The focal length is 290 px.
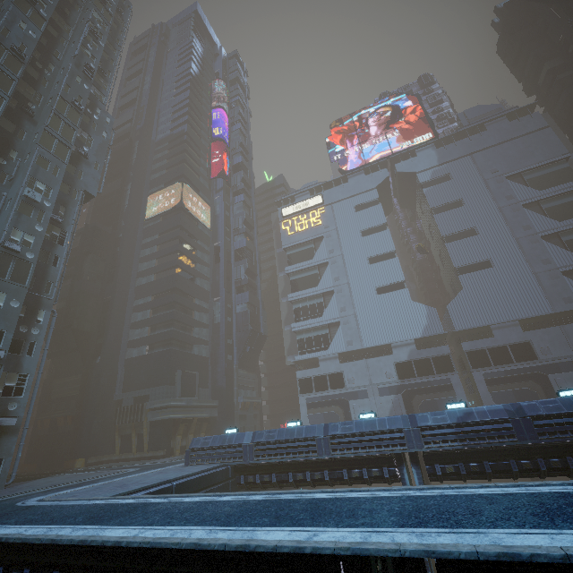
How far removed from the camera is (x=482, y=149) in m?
50.8

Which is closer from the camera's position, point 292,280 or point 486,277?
point 486,277

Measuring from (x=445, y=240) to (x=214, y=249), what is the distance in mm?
41805

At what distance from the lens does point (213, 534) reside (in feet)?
23.4

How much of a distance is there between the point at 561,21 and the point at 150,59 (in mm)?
87286

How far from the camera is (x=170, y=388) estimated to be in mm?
38094

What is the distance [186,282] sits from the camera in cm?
4691

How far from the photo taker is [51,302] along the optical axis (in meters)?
27.8

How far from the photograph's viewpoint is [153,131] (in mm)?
64062

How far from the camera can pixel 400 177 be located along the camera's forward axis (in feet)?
188

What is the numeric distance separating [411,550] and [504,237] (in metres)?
51.6

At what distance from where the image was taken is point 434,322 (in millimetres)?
43781

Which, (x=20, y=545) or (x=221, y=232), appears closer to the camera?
(x=20, y=545)

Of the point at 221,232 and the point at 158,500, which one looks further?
the point at 221,232

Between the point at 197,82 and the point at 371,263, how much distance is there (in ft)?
206

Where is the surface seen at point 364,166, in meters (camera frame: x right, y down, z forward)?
(16.18, -24.88, 59.19)

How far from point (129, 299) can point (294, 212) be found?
118 ft

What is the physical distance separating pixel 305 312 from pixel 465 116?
2037 inches

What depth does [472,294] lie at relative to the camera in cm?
4309

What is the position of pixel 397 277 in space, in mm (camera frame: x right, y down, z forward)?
(18870, -1591, 48500)

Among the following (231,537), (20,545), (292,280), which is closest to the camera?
(231,537)

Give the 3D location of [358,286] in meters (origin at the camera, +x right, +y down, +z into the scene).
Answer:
(12.73, 0.08, 50.59)

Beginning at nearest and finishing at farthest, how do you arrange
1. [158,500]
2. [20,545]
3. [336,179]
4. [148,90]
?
1. [20,545]
2. [158,500]
3. [336,179]
4. [148,90]
